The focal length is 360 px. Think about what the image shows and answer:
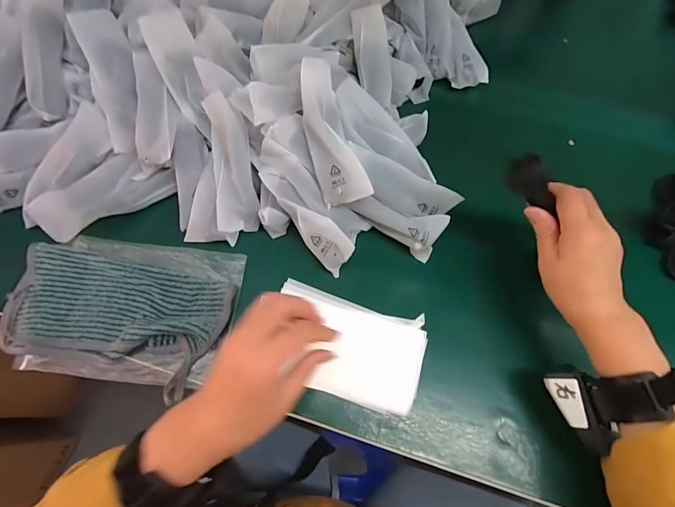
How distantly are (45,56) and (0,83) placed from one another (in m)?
0.066

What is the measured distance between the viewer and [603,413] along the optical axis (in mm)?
298

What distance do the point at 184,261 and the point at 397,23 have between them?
441 millimetres

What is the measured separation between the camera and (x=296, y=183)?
40.7cm

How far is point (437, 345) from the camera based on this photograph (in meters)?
0.517

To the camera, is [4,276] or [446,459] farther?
[4,276]

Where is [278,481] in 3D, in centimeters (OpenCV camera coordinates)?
(-6.3, 24.3, 38.6)

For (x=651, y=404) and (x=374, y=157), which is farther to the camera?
(x=374, y=157)

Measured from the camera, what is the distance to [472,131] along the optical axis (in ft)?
1.780

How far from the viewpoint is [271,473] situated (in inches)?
15.60

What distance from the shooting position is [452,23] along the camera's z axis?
1.719 ft

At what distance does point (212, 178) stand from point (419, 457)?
1.186 ft

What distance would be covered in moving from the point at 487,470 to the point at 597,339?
0.157 meters

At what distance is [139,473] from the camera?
249mm

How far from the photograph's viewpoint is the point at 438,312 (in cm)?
52.6

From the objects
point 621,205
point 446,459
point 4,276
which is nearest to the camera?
point 446,459

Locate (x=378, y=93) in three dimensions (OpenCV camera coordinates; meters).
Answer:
(0.053, -0.205, 0.463)

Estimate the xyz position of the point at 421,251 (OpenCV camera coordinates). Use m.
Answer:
(0.095, -0.002, 0.409)

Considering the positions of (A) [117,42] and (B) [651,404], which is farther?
(A) [117,42]

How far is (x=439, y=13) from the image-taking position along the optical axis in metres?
0.522

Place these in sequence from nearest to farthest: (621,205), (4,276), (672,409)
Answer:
(672,409)
(4,276)
(621,205)

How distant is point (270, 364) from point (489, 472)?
239mm

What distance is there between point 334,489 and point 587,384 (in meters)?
0.374
